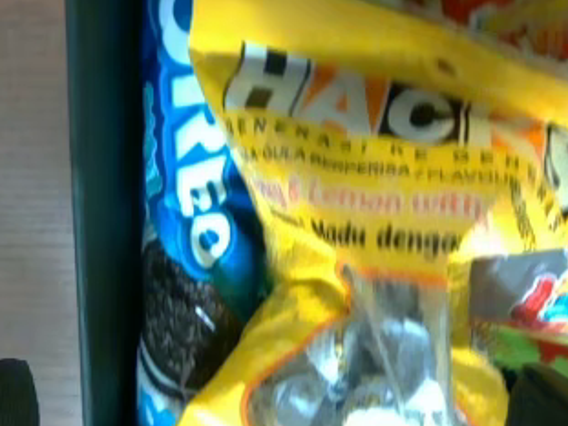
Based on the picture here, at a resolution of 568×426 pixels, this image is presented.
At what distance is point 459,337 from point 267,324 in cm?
4.8

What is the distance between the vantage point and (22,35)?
0.629 ft

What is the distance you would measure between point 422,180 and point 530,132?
25 mm

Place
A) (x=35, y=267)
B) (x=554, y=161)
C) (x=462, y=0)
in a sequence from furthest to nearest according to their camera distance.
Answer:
1. (x=35, y=267)
2. (x=462, y=0)
3. (x=554, y=161)

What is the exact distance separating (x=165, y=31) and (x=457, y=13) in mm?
75

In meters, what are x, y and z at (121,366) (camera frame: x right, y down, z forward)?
(-0.046, 0.043, 0.169)

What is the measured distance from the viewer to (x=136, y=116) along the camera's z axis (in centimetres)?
16.9

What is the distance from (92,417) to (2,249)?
0.097 meters

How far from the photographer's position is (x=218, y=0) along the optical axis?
0.415 feet

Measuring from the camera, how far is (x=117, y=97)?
153mm

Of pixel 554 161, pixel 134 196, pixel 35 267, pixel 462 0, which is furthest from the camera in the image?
pixel 35 267

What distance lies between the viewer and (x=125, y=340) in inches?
6.73

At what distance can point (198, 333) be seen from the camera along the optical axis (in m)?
0.164

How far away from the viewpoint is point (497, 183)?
0.132 meters

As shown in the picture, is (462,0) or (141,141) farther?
(141,141)

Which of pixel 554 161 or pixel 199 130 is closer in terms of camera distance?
pixel 554 161

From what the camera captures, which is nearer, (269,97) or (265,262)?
(269,97)

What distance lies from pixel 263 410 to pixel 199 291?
35mm

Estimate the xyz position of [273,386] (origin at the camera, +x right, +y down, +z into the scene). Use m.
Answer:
(-0.003, 0.043, 0.151)

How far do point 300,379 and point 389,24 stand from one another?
8.6cm

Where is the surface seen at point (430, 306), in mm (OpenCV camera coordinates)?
(34, 21, 139)

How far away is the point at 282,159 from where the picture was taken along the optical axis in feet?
0.452

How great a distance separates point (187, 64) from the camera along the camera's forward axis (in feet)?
0.492
